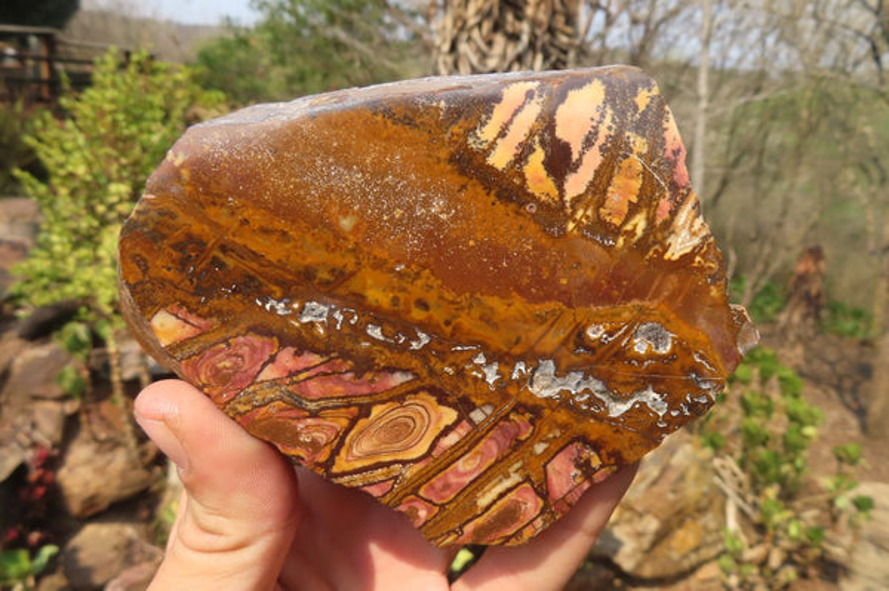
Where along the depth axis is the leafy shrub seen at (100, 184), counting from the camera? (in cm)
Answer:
About 197.4 cm.
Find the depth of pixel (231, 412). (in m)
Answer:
About 0.749 m.
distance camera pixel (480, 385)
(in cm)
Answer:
About 77.7 cm.
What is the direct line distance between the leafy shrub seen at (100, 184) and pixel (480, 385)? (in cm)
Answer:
About 158.0 cm.
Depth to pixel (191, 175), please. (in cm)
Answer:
About 71.8 cm.
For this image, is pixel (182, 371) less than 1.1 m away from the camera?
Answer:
Yes.
